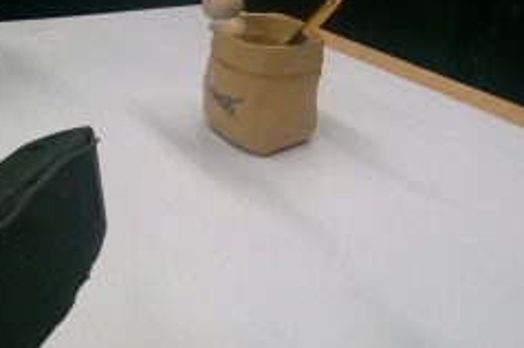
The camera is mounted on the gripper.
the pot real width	7.5 cm.
